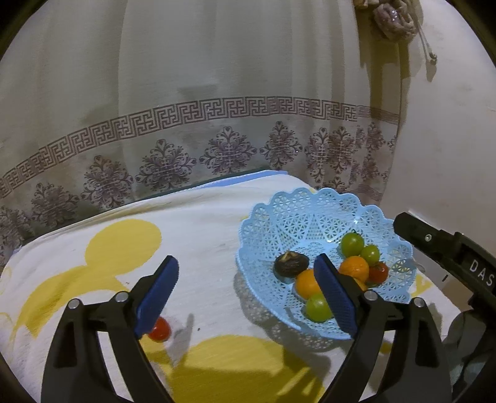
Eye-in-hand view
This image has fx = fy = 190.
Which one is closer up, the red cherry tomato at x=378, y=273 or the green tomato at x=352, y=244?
the red cherry tomato
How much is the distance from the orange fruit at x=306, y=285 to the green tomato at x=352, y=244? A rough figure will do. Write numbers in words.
ninety-three millimetres
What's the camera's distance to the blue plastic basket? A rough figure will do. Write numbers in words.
two hundred sixty-eight millimetres
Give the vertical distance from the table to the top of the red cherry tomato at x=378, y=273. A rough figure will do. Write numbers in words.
thirty-one millimetres
